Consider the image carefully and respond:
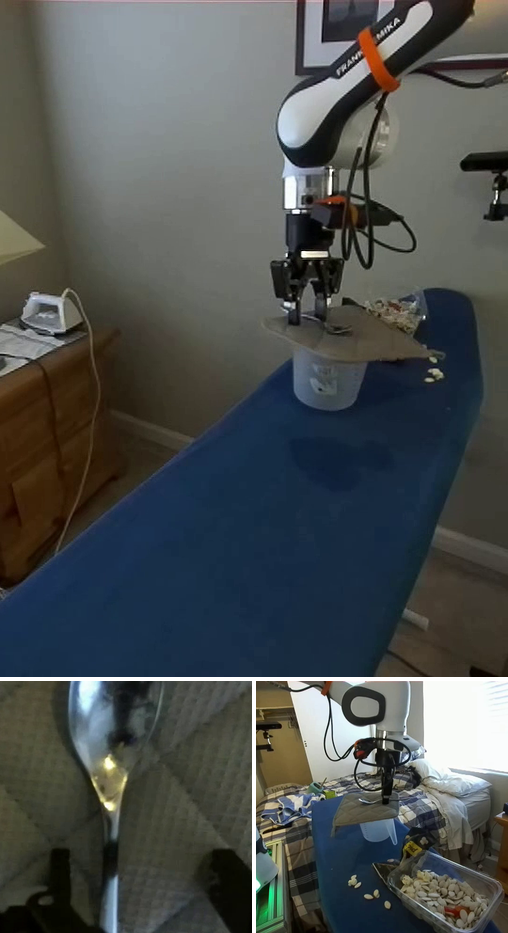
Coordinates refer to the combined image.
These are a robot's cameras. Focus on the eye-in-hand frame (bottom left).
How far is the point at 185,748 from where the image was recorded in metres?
0.176

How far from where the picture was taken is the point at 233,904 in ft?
0.498

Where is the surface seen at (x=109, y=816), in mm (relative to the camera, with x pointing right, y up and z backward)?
(-7, -4, -170)

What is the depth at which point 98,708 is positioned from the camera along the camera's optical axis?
0.161m

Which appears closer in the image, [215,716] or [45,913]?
[45,913]

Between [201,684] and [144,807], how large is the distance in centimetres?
5.1

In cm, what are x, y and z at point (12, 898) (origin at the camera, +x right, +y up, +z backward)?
(-4.4, -3.6, -16.6)

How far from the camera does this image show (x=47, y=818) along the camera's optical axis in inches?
6.62

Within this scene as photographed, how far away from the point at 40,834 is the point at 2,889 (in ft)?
0.087

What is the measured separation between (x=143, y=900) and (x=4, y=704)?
9.4cm

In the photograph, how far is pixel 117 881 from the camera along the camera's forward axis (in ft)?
0.572

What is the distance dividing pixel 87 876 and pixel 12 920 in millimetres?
58

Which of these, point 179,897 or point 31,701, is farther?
point 179,897

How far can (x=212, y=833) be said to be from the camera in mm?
181

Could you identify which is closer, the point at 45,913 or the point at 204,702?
the point at 45,913

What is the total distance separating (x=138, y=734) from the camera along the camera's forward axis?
0.545ft

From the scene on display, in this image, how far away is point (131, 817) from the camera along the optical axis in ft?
0.575
